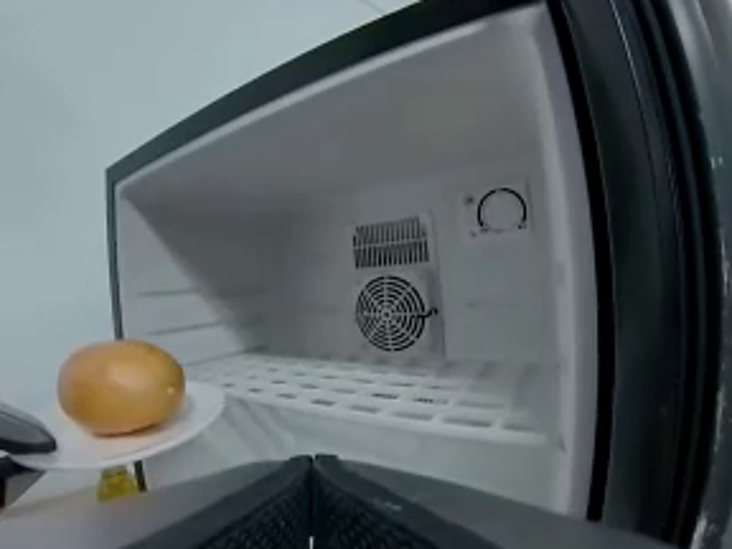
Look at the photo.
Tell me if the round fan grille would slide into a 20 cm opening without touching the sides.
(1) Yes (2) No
(1) Yes
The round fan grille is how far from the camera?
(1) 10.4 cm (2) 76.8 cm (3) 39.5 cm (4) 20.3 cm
(3) 39.5 cm
